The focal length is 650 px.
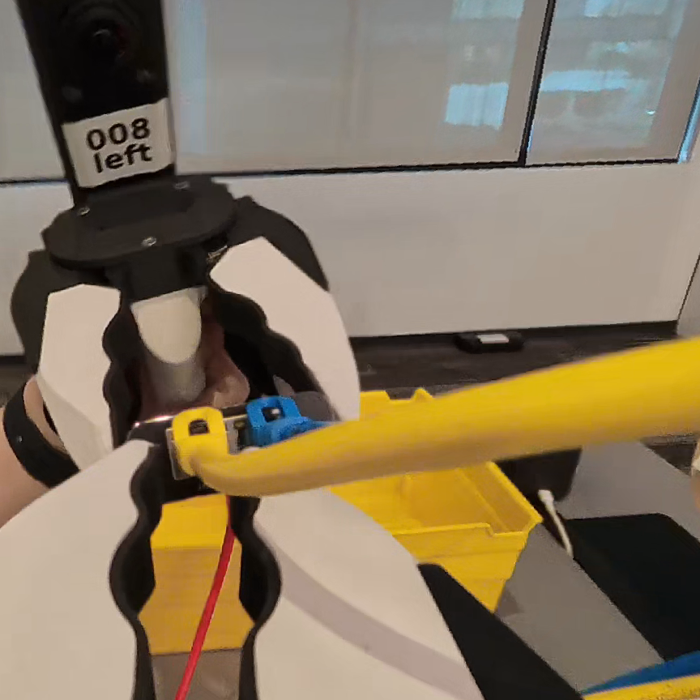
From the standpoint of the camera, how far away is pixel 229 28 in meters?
2.76

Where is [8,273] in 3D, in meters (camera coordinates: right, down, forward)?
(-1.469, -0.319, 2.674)

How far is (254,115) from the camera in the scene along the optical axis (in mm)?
2872

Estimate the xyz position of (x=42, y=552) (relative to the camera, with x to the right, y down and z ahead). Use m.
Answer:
(-0.045, 0.030, 0.085)

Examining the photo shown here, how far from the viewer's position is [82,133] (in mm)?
242

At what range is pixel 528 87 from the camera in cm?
318.8

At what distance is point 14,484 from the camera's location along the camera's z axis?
12.97 inches

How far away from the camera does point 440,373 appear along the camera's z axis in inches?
117.57

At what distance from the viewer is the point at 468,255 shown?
129.01 inches

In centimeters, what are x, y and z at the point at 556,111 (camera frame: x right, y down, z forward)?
(78.4, -91.6, 325.6)

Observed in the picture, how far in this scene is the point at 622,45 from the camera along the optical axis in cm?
325.3

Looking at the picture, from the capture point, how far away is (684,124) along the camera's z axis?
344.2 cm
